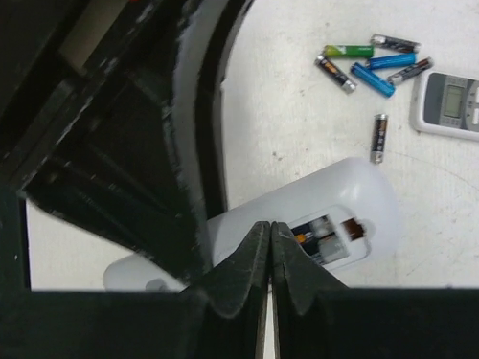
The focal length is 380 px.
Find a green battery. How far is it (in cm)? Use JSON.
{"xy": [334, 51], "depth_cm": 32.5}
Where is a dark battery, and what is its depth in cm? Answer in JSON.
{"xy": [377, 148], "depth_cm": 32.7}
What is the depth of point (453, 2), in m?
0.34
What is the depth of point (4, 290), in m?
0.31
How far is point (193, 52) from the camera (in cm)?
10.9
